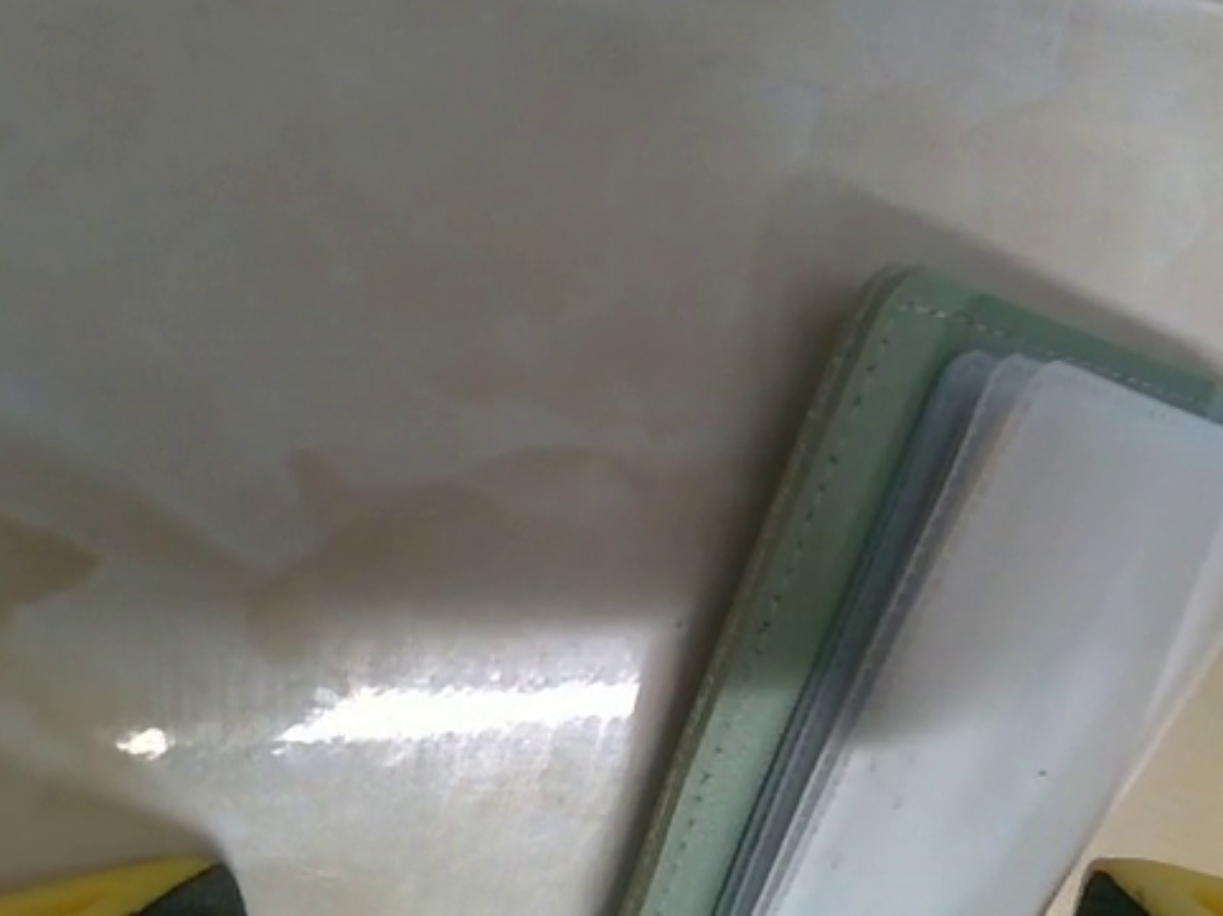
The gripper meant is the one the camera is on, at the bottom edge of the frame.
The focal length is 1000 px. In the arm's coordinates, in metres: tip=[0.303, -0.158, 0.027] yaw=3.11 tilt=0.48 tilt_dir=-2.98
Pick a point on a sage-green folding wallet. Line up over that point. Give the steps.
Sage-green folding wallet: pixel (917, 320)
Going straight down, the gripper lands at: (578, 811)
Offset right in the picture ≈ 0.032 m
Offset up in the picture ≈ 0.051 m
Picture right, in the arm's axes = (cos(yaw), sin(yaw)) = (cos(3.11), sin(3.11)) = (-1.000, 0.032)
Picture up, in the arm's axes = (-sin(yaw), cos(yaw)) = (-0.032, -1.000)
Move = offset right × picture right + offset up × picture up = 0.032 × (-1.000, 0.032) + 0.051 × (-0.032, -1.000) = (-0.034, -0.050) m
Target = tip + move = (0.303, -0.158) + (-0.034, -0.050) = (0.269, -0.208) m
Distance to move = √((-0.034)² + (-0.050)²) = 0.060 m
Lined up before moving (within 0.02 m)? 0.060 ≥ 0.02, so no
